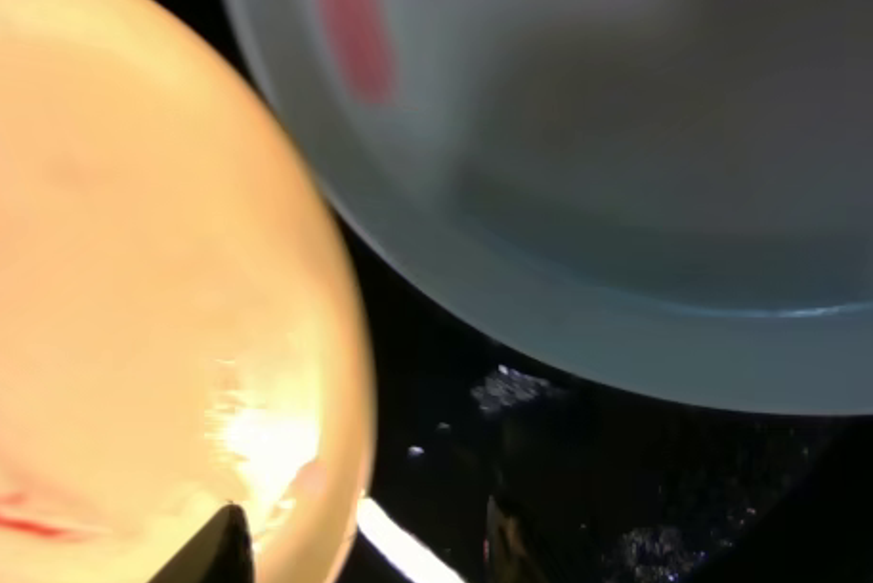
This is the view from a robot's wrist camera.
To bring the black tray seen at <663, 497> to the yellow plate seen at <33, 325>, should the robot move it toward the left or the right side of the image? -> left
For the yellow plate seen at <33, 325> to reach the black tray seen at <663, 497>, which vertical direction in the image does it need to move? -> down
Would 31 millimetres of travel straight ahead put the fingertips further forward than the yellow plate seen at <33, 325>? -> No.
